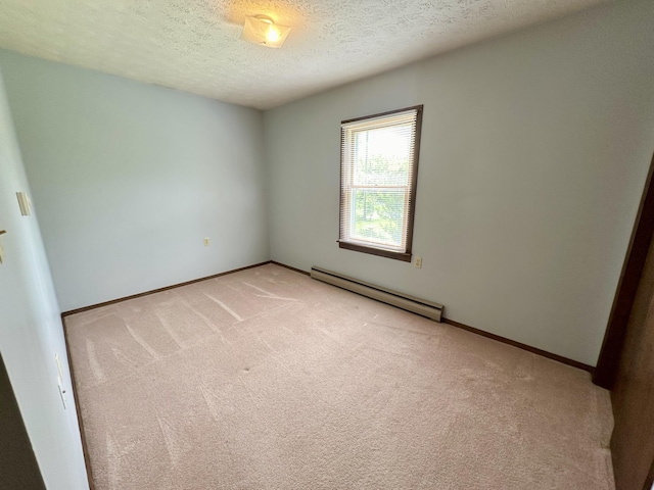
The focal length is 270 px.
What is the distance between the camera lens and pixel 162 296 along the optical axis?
10.3 ft

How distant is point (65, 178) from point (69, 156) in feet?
0.69

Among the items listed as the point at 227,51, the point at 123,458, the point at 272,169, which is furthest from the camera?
the point at 272,169

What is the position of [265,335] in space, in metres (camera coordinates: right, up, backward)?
(-0.55, -0.80, -2.36)

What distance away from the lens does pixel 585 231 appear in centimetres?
183

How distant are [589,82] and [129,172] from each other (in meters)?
4.05

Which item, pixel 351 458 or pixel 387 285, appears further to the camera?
pixel 387 285

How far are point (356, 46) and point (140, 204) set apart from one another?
278 cm

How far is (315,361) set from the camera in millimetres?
2010

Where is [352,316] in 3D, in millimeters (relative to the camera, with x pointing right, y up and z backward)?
(252, -725, -2674)

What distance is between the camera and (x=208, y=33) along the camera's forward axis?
192 cm

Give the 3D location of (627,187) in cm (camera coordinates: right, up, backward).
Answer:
(189, 36, -167)

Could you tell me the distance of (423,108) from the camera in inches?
95.3

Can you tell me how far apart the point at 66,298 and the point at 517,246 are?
422cm

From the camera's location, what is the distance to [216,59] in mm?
2342

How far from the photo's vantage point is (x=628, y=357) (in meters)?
1.51

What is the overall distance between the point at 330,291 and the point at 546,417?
219 cm

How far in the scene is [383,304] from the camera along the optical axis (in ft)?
9.57

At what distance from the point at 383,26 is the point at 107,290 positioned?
3634mm

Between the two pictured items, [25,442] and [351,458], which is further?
[351,458]

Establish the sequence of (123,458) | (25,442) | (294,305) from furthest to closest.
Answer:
(294,305) > (123,458) > (25,442)

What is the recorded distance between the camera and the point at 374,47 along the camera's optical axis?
6.96 ft

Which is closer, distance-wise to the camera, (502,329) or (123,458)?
(123,458)
